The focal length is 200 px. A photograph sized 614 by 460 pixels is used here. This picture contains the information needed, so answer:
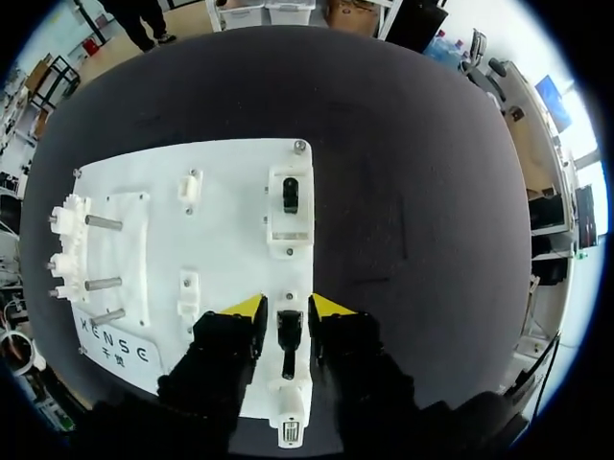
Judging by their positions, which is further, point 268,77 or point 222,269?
point 268,77

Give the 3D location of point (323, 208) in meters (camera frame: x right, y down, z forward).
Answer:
(0.022, -0.012, 0.158)

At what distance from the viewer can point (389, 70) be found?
0.186 m

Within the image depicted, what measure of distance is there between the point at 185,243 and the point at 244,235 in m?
0.048

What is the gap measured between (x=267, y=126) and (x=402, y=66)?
223 millimetres

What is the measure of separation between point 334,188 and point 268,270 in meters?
0.082

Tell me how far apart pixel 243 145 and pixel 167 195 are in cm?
7.6

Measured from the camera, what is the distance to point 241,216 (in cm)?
14.5

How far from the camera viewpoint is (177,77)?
16.8 centimetres

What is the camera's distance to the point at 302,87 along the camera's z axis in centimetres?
17.2

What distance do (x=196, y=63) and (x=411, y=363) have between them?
422mm

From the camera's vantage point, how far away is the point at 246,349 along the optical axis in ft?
0.222

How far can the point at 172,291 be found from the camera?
134 mm

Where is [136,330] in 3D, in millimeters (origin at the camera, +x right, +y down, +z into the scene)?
(-148, 99, 125)

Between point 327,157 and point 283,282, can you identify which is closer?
point 283,282

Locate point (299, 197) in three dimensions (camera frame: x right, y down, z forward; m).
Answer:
(0.002, -0.016, 0.127)

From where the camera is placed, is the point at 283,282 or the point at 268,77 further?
the point at 268,77

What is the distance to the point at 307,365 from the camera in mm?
134

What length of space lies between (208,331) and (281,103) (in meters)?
0.187

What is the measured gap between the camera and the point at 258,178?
5.84 inches

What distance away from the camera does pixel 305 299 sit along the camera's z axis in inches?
5.48
